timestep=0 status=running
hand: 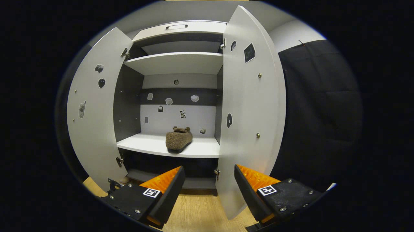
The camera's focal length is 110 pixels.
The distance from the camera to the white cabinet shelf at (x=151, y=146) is 40.0 cm.
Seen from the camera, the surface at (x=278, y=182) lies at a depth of 7.1 cm.
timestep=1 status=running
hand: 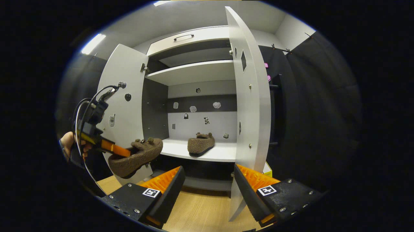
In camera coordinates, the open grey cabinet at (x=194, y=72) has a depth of 51.1 cm.
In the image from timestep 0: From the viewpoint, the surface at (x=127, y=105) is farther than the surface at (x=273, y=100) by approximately 34.4 cm.
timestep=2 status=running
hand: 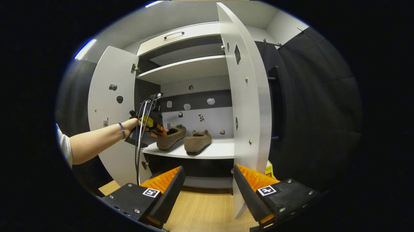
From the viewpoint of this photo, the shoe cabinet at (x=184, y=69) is 48.4 cm away.
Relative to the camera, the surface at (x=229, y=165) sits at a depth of 59.6 cm.
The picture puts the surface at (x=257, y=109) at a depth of 10.9 cm.
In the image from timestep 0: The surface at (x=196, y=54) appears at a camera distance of 36.9 cm.
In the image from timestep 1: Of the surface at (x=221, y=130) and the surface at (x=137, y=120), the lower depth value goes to the surface at (x=137, y=120).
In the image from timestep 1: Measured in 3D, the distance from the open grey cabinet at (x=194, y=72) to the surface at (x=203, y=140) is 40.8 cm.
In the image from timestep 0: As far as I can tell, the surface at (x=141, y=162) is 50.2 cm from the camera.
